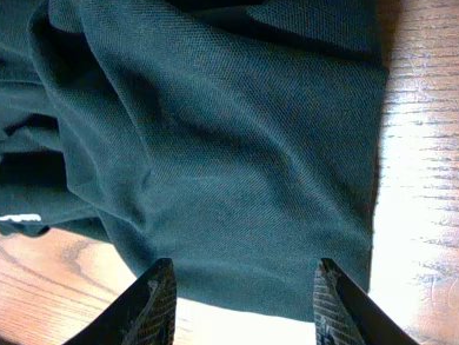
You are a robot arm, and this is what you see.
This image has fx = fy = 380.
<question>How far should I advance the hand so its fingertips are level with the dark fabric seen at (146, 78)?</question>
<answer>0.086 m.</answer>
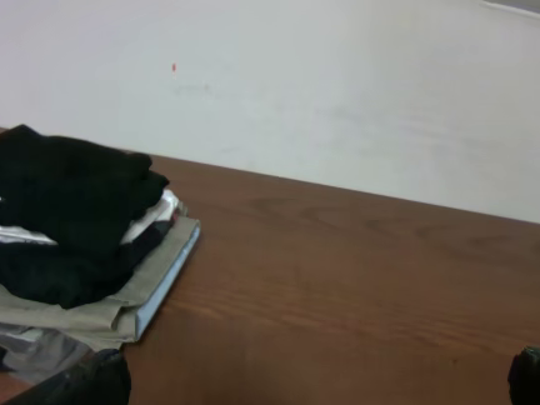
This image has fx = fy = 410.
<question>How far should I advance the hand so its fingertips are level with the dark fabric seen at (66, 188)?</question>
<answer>0.333 m.</answer>
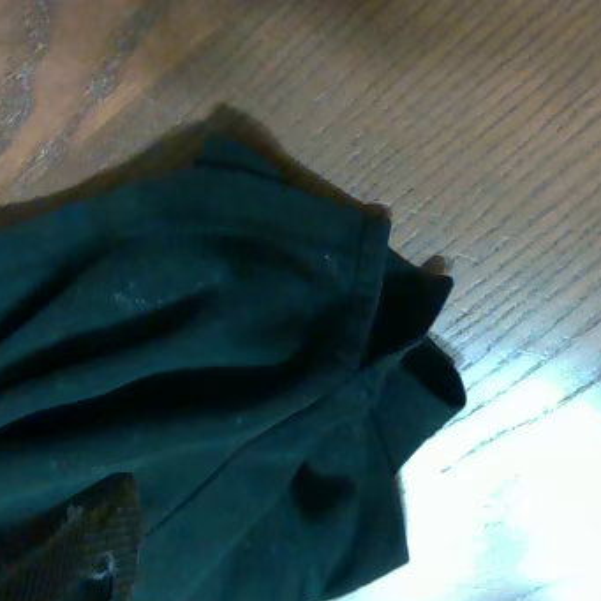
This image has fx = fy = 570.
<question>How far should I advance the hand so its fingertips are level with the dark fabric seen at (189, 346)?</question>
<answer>0.098 m.</answer>
